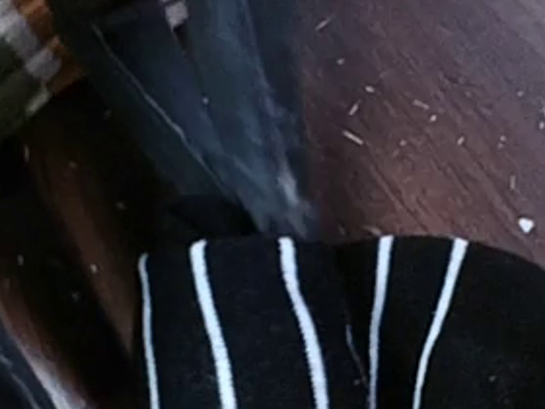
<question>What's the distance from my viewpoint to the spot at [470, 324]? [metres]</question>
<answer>Along the camera's viewing axis, the spot at [470, 324] is 0.103 metres out.</answer>
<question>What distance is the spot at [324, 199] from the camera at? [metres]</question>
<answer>The spot at [324, 199] sits 0.128 metres from the camera.</answer>
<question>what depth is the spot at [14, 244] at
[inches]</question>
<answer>In this image, the depth of the spot at [14, 244] is roughly 5.1 inches.</answer>
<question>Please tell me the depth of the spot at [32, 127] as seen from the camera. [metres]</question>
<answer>The range from the camera to the spot at [32, 127] is 0.140 metres.</answer>
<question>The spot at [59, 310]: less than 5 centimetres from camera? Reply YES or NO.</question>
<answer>NO</answer>
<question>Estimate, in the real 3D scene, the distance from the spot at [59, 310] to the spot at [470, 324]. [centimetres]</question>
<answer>The real-world distance between the spot at [59, 310] and the spot at [470, 324] is approximately 7.6 centimetres.</answer>
